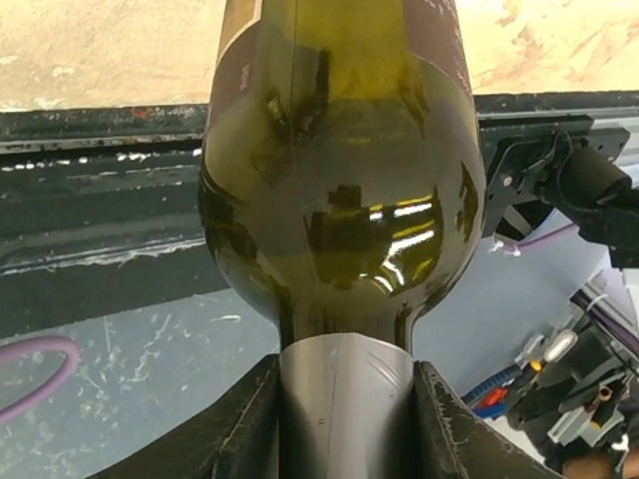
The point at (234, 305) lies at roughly 16.8 in from the camera.
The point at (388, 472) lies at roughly 4.1 in from the camera.
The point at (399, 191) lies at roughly 4.7 in from the camera.
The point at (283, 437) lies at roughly 4.4 in from the camera.
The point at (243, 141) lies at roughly 5.1 in from the camera.
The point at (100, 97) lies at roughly 11.3 in from the camera.
